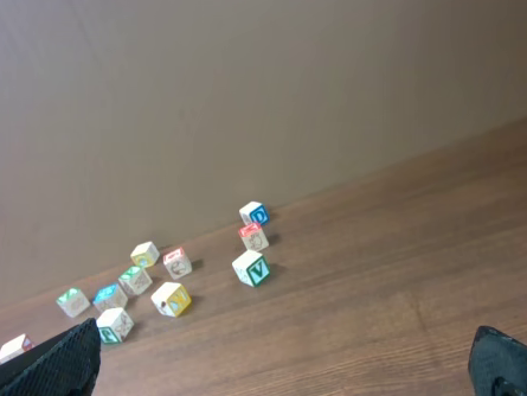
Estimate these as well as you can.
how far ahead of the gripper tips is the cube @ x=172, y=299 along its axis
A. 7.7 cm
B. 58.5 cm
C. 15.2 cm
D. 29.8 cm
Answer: D. 29.8 cm
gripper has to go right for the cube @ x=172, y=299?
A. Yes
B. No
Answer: B. No
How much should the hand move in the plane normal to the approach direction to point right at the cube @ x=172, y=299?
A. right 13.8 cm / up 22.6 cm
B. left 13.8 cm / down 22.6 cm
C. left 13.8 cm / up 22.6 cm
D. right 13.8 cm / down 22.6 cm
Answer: B. left 13.8 cm / down 22.6 cm
